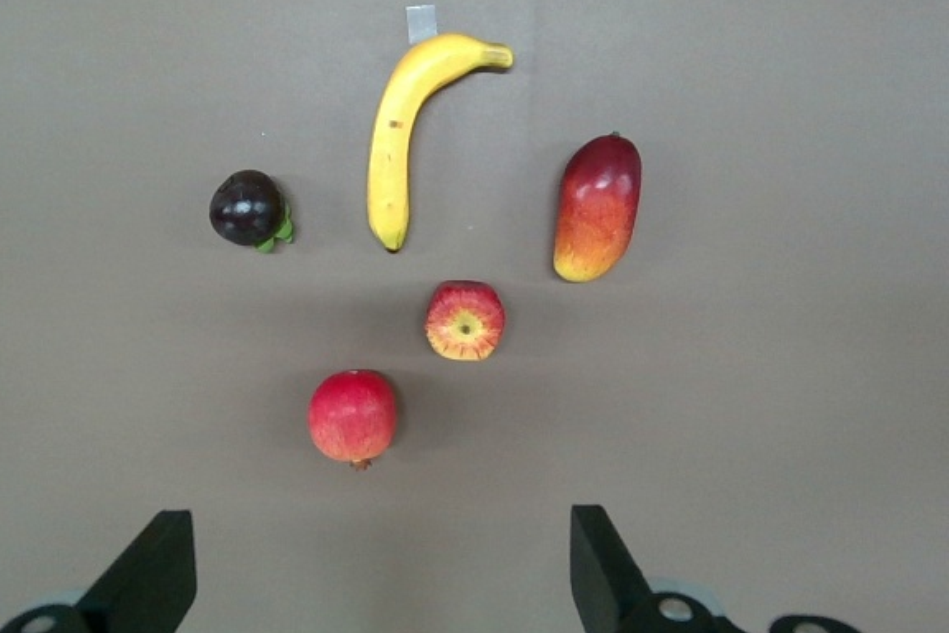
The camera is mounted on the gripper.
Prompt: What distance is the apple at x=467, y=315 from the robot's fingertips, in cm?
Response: 35.4 cm

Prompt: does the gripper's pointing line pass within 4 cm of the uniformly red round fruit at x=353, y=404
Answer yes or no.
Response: no

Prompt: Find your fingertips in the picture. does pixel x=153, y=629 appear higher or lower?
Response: lower

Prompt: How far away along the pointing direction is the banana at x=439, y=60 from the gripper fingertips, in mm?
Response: 355 mm

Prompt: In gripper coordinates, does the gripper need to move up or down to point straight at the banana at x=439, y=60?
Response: up

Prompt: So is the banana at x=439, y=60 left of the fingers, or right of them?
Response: right

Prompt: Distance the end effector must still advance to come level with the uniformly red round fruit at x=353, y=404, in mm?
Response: 359 mm

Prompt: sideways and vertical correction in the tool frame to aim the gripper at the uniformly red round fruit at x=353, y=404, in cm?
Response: left: 5.1 cm, down: 7.2 cm

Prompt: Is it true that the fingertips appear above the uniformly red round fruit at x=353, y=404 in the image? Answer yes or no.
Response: no

